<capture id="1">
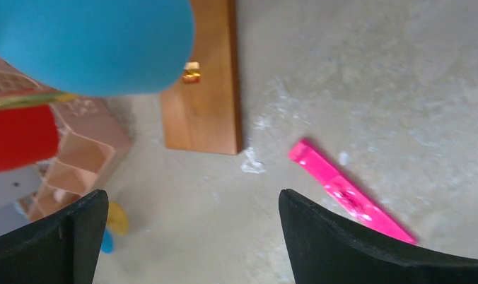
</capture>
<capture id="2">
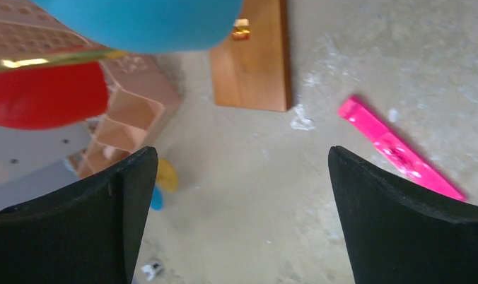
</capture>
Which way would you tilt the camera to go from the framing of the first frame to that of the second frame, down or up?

Down.

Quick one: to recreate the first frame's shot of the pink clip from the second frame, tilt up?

Yes.

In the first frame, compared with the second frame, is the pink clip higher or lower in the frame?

Lower.

